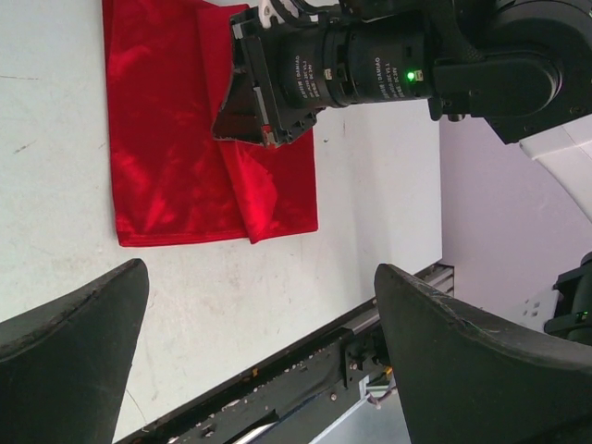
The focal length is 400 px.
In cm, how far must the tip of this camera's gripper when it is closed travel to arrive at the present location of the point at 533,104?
16.2

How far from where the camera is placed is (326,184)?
54.7 centimetres

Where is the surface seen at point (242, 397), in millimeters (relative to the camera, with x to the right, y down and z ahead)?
(-61, 200, 447)

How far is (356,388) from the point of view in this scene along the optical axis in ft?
2.030

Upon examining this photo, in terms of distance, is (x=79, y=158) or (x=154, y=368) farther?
(x=154, y=368)

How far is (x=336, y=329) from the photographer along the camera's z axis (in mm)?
587

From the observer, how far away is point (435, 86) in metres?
0.232

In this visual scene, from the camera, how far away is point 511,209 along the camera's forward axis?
787 millimetres

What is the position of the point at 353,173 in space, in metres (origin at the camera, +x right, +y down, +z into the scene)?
(0.083, -0.071, 0.593)

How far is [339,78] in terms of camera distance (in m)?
0.260

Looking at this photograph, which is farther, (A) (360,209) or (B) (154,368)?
(A) (360,209)

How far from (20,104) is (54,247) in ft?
0.356

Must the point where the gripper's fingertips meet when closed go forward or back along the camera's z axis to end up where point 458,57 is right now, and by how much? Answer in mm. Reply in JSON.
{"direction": "forward", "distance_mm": 64}

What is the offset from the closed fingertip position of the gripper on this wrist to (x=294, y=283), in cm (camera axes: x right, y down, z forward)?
(1.1, 6.0, 35.9)

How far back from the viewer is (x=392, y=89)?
24.9 cm

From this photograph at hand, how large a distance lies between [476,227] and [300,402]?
1.739 ft

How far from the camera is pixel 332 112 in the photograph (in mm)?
547

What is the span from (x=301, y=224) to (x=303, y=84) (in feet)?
0.809

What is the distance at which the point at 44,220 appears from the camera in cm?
28.8

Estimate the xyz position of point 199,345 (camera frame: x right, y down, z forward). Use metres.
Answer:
(-0.100, 0.127, 0.402)

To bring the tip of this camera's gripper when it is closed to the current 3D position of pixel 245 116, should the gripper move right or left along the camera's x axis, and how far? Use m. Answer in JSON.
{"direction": "left", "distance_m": 0.029}

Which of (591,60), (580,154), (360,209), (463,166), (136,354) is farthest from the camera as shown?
(463,166)

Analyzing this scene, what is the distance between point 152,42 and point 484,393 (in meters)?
0.368

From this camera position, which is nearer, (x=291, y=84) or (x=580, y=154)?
(x=580, y=154)

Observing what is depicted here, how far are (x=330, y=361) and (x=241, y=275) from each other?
21.6 centimetres

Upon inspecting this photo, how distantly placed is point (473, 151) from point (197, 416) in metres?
0.696

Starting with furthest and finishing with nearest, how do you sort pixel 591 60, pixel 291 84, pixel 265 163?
pixel 265 163 → pixel 291 84 → pixel 591 60
